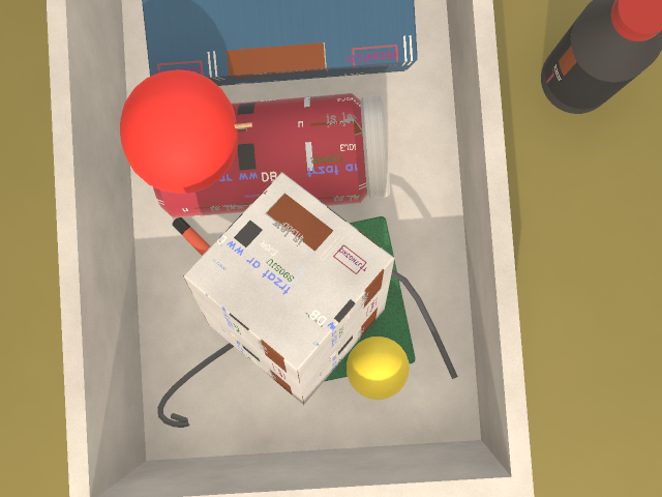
Along the camera's viewing axis, the ball located at (x=378, y=368) is 19.4 inches out.
Seen from the camera, of the bottle located at (x=602, y=53) and the spot at (x=472, y=310) the further one is the spot at (x=472, y=310).
Between the box located at (x=292, y=286) and the jar located at (x=302, y=148), the one that lies farther from the camera is the jar.
The scene depth at the spot at (x=302, y=413) is 22.4 inches.
